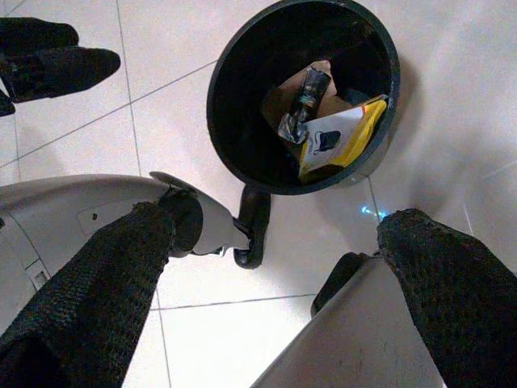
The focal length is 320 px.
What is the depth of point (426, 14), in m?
0.550
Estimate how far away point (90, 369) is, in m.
0.061
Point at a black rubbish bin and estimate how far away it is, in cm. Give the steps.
Position in the image: (293, 34)
Endpoints: (208, 97), (397, 97)
Size in the image = 397 − 208 = 189 px
Actual size ≈ 25.4 cm
Depth = focal length × actual size / size in the image = 320 × 25.4 / 189 = 43.0 cm
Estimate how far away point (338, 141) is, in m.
0.500
